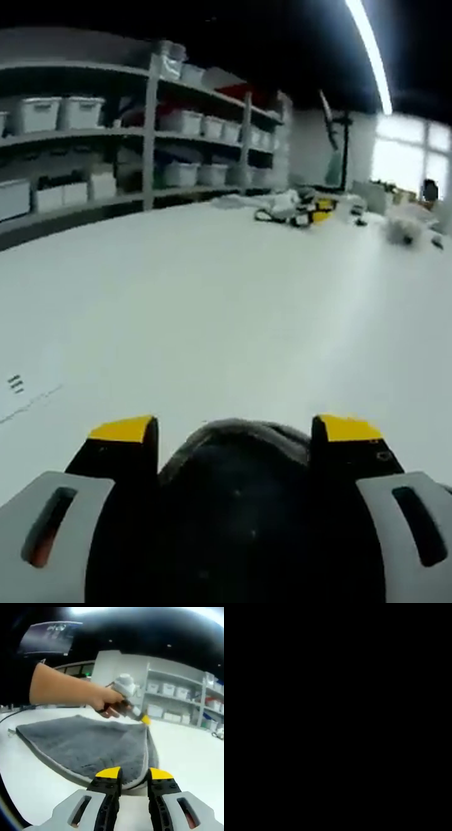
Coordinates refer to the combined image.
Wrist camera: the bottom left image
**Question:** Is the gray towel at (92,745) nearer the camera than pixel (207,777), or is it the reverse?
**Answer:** pixel (207,777)

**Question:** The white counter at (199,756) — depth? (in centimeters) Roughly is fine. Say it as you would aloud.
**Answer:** eighteen centimetres

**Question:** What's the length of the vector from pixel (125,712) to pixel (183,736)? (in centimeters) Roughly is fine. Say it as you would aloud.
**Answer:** thirty-three centimetres

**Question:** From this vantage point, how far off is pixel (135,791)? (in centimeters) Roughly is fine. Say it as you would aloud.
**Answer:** nine centimetres

